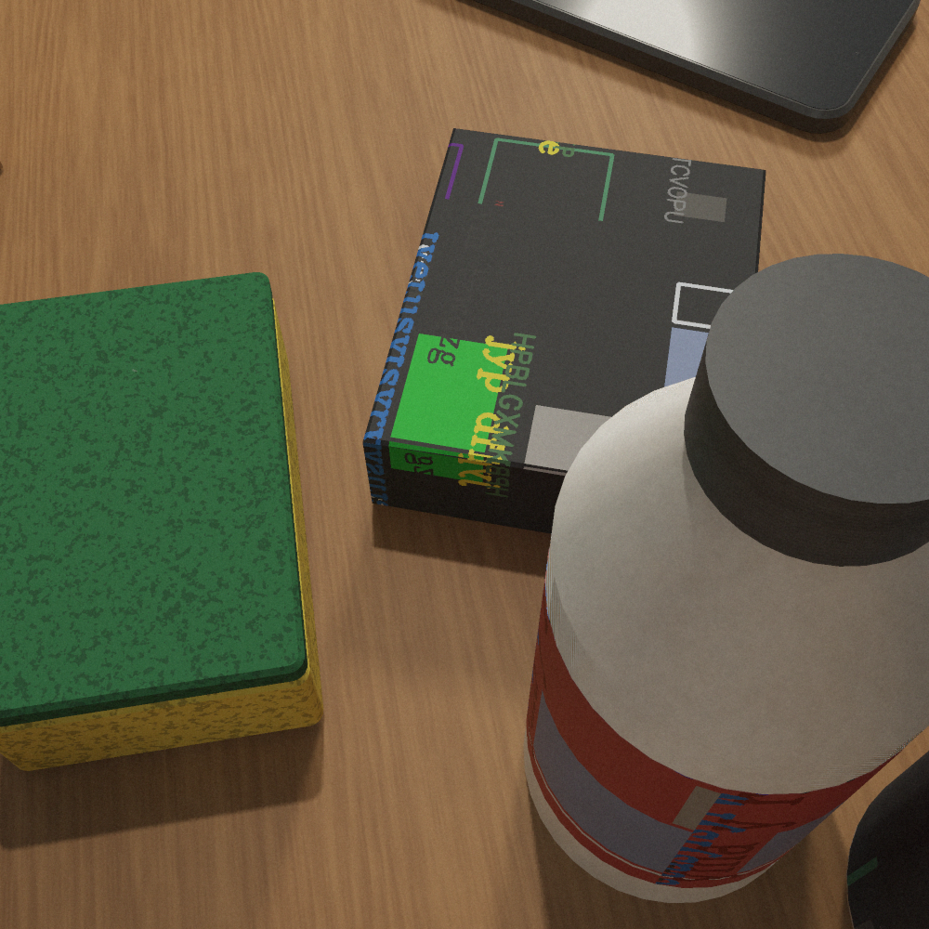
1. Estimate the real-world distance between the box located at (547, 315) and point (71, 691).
12.2 cm
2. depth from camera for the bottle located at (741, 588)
11.8 cm
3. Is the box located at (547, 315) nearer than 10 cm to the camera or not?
No
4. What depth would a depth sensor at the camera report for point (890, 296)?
11.3 cm
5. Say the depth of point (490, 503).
23.5 cm
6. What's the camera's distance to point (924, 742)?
21.8 cm
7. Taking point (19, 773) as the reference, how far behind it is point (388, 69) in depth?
10.5 cm
